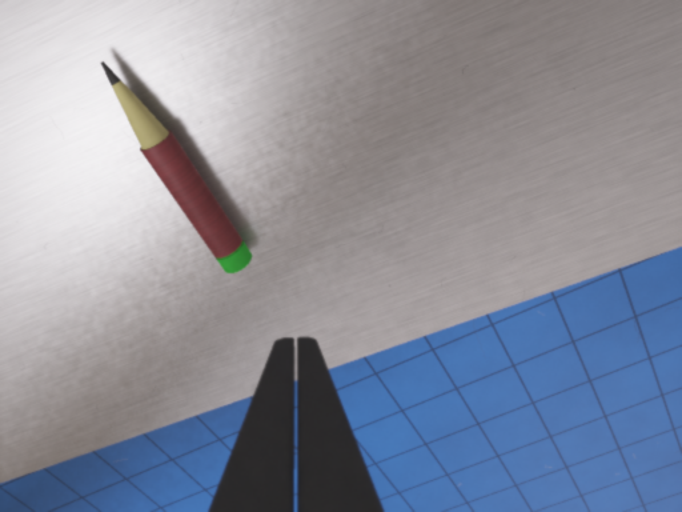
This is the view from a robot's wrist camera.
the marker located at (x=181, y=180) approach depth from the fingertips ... 106 millimetres
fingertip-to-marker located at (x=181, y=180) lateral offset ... left: 44 millimetres
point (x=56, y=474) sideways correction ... left: 142 millimetres
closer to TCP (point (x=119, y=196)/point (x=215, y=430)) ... point (x=119, y=196)
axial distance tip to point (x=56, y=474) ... 123 millimetres
